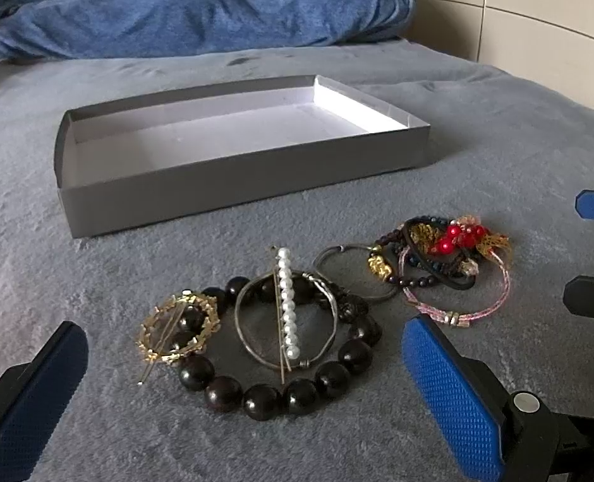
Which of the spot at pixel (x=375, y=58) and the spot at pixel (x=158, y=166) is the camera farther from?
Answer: the spot at pixel (x=375, y=58)
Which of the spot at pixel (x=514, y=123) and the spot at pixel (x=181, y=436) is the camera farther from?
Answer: the spot at pixel (x=514, y=123)
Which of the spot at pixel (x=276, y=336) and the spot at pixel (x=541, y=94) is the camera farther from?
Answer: the spot at pixel (x=541, y=94)
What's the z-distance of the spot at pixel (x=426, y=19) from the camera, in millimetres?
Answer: 1616 millimeters
